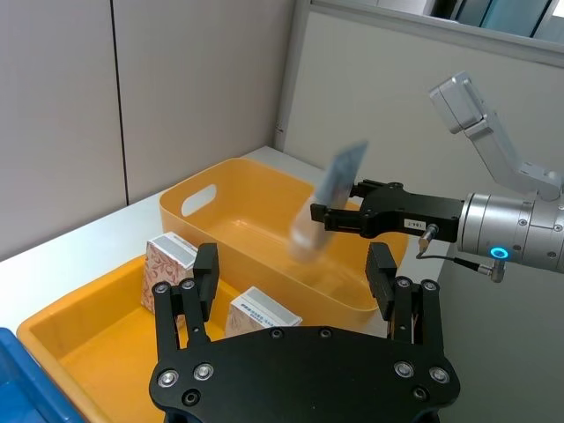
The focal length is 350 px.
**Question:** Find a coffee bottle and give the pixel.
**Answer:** I'd need a view that shows the coffee bottle, and this one doesn't.

**Question:** Find how much deeper the spot at column 525, row 272 is than the spot at column 189, row 61 in this image. Give it in cm.
**Answer:** My estimate is 11 centimetres.

**Question:** distance from camera to the spot at column 266, row 313? Give it in cm.
**Answer:** Estimated at 33 centimetres.

